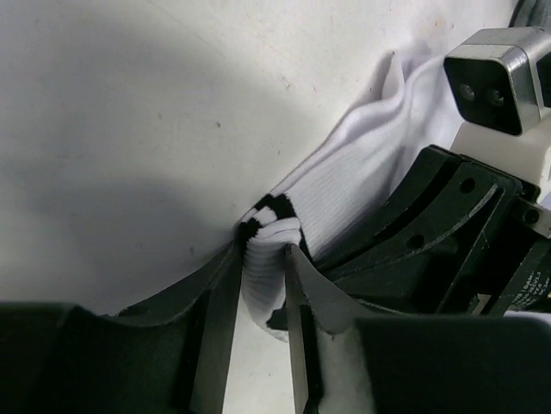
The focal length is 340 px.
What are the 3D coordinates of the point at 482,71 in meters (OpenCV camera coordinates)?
(0.094, -0.062, 0.150)

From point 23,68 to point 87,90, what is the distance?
0.014 m

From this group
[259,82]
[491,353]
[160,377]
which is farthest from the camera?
[259,82]

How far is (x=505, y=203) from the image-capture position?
0.143 meters

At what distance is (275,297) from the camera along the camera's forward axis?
6.63 inches

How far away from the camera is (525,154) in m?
0.153

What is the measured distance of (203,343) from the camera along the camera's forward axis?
0.089 meters

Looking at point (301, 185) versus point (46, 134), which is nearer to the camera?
point (46, 134)

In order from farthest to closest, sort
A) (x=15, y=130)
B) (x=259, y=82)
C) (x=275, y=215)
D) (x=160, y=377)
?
(x=275, y=215), (x=259, y=82), (x=15, y=130), (x=160, y=377)

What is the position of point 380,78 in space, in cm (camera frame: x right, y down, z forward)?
(5.6, -6.9, 17.6)

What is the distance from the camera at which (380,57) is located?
16.9 centimetres

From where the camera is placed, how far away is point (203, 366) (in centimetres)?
9.0

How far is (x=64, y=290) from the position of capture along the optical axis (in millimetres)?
106

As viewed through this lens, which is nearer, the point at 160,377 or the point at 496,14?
the point at 160,377

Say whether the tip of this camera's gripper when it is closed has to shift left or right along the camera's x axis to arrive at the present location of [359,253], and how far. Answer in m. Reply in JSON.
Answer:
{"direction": "right", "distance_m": 0.049}

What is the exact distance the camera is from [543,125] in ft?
0.488

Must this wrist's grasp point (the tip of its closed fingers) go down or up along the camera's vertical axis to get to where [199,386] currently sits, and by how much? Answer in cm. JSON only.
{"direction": "down", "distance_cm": 2.8}

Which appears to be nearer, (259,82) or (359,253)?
(259,82)

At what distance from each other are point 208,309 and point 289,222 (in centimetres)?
7.7

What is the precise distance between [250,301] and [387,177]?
11.2 cm

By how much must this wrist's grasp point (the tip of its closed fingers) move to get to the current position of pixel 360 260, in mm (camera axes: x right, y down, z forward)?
(48, 7, 14)

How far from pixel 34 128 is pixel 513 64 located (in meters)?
0.172

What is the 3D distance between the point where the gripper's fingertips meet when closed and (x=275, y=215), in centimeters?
1.8

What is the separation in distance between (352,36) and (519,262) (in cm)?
12.5

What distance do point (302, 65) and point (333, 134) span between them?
41mm

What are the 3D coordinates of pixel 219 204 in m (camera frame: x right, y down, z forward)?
(-0.022, -0.002, 0.136)

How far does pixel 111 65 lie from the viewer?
3.59 inches
